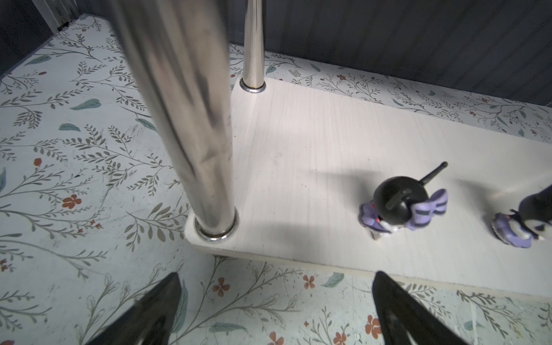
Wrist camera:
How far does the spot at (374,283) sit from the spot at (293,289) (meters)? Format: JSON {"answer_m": 0.111}
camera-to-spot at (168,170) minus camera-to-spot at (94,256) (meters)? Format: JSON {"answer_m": 0.055}
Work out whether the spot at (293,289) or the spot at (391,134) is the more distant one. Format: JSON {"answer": "spot at (391,134)"}
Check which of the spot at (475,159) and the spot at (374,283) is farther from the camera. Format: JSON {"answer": "spot at (475,159)"}
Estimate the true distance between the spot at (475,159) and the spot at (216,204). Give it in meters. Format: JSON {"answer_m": 0.303}
